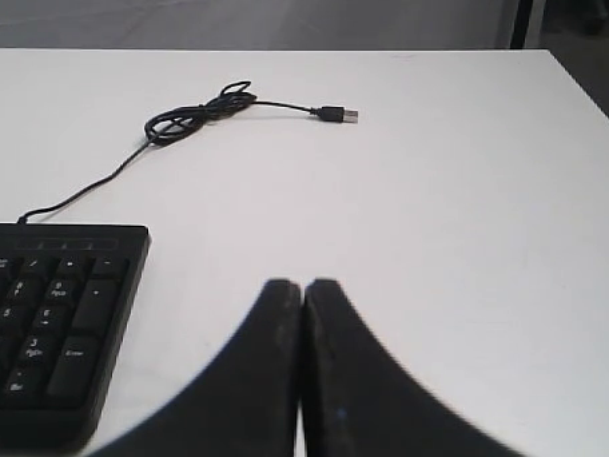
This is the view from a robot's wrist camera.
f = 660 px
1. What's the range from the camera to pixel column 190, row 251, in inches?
That's 15.1 in.
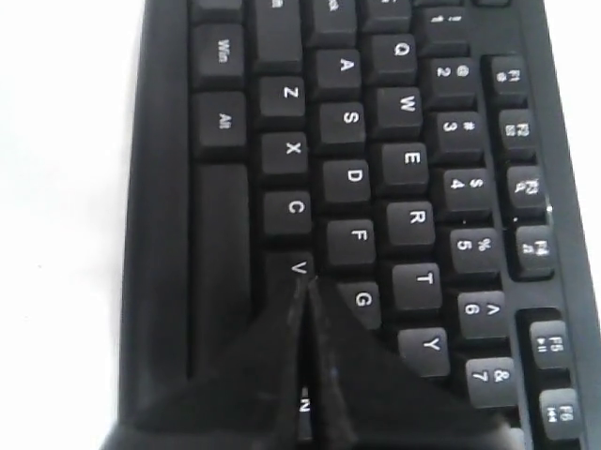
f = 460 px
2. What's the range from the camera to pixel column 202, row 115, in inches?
That's 5.8 in.
